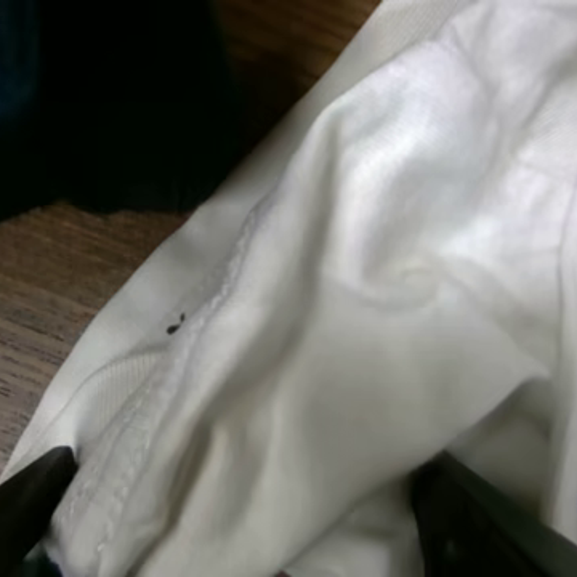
From fingertips to the white fabric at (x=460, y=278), what's the distance? Approx. 2.1 in
